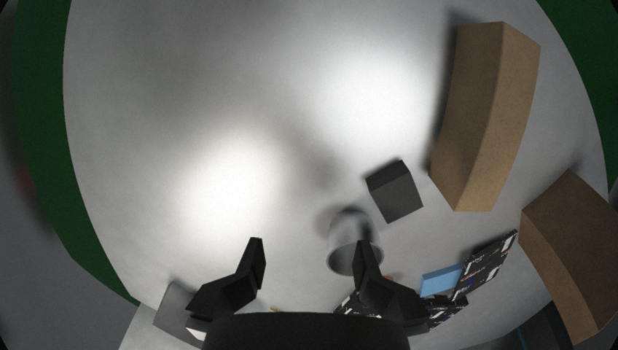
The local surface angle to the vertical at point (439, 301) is 1°.
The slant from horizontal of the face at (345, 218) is 83°.
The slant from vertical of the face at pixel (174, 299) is 0°.
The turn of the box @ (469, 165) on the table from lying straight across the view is 87°.
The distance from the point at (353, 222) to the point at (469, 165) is 4 inches.
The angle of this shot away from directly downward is 30°.
